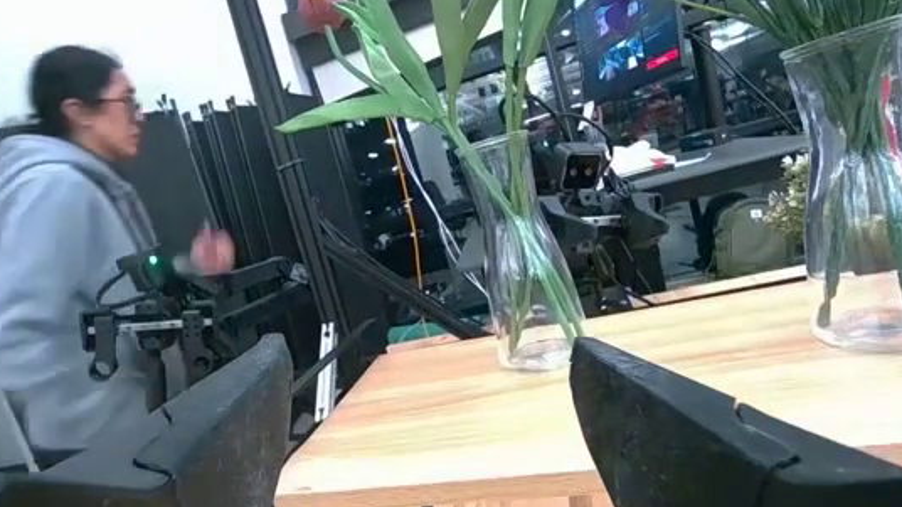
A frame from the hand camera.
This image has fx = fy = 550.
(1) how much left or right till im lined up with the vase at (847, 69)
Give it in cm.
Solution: Just about 18.5 cm right.
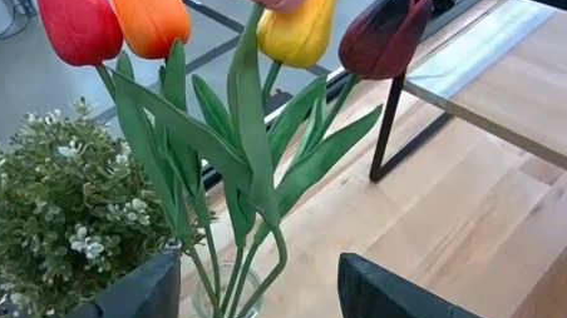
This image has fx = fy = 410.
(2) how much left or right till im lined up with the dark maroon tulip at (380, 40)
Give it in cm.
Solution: Just about 5.8 cm right.
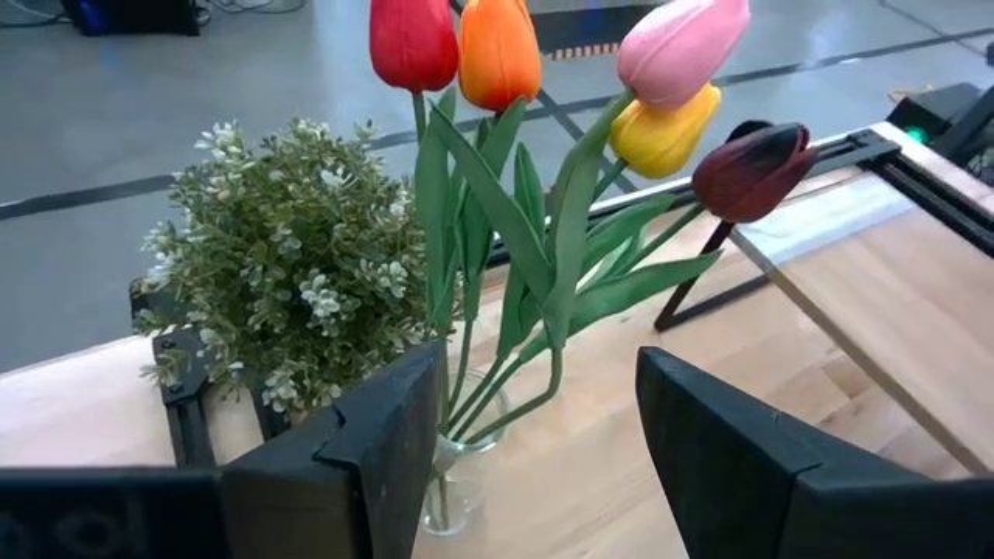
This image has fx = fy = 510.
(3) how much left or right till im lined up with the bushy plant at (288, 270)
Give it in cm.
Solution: Just about 12.4 cm left.
